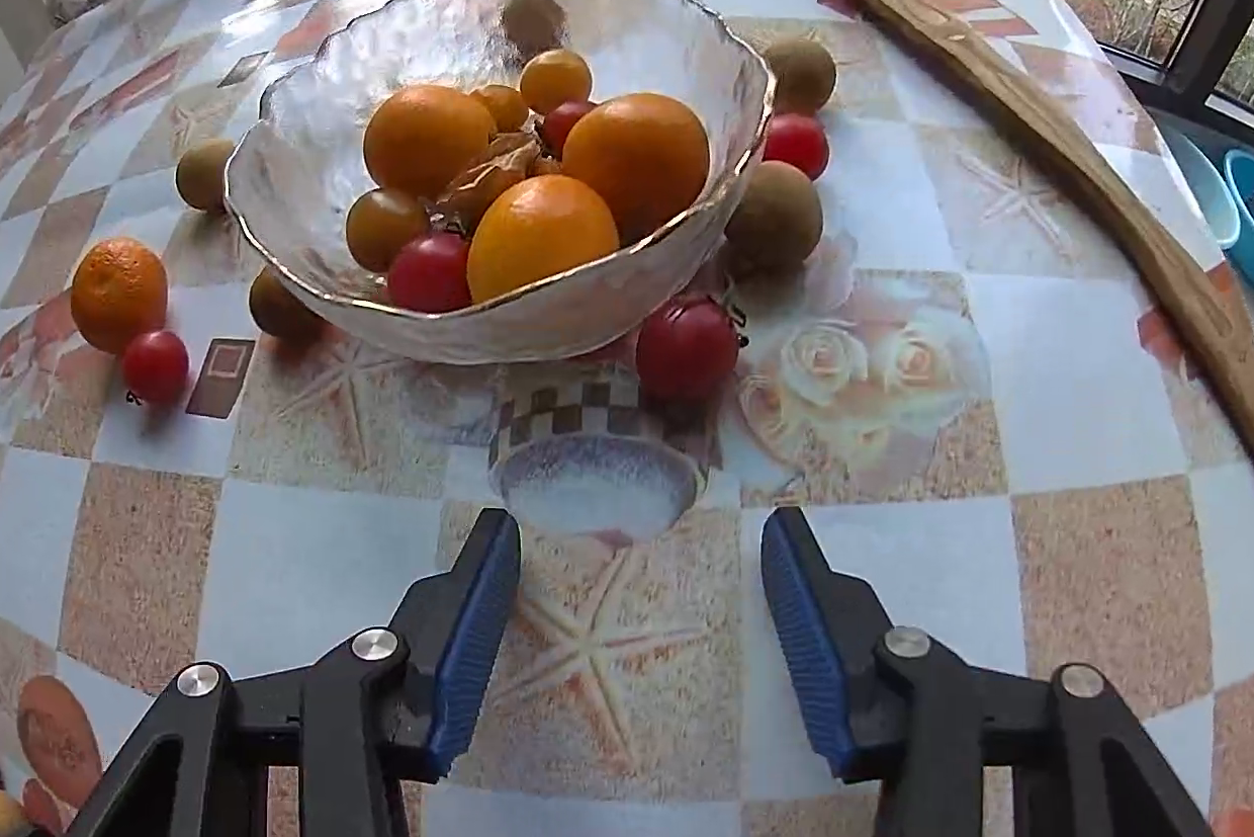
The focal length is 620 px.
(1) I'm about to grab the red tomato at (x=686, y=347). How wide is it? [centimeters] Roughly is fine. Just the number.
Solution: 2
